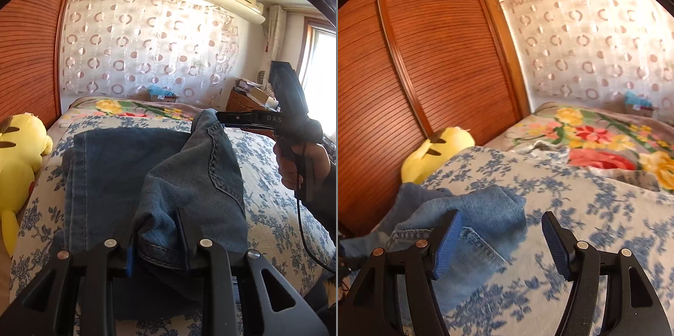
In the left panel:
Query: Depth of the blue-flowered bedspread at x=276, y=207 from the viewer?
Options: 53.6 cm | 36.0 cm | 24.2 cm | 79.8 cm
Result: 24.2 cm
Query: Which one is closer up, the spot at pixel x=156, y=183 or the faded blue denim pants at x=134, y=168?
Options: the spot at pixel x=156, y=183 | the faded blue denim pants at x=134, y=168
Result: the spot at pixel x=156, y=183
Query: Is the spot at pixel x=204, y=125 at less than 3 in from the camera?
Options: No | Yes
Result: No
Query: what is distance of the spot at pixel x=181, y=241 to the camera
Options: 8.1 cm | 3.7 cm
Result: 8.1 cm
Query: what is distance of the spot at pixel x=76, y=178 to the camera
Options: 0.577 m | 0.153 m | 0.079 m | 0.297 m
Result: 0.153 m
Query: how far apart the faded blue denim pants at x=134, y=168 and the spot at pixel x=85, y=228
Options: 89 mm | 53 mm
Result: 89 mm
